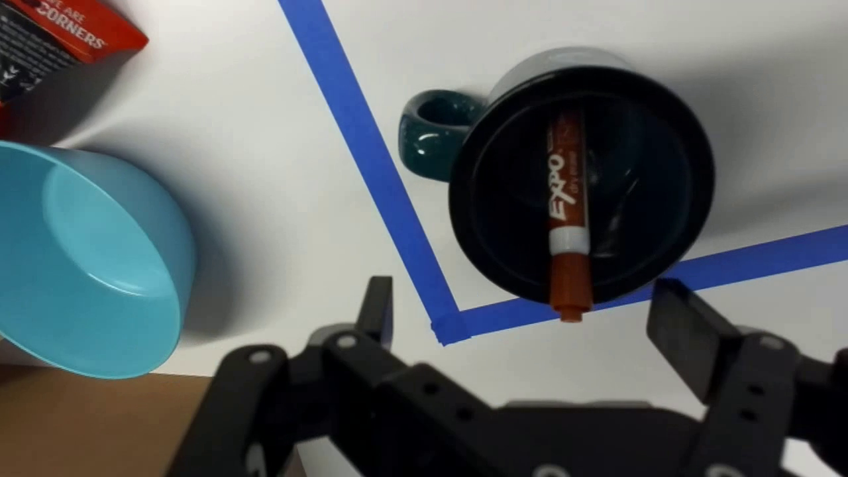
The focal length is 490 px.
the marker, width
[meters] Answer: 0.017 m
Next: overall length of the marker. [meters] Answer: 0.099 m
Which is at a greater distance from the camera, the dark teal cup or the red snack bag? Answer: The red snack bag
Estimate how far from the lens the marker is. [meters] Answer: 0.216 m
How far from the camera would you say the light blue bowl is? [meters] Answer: 0.383 m
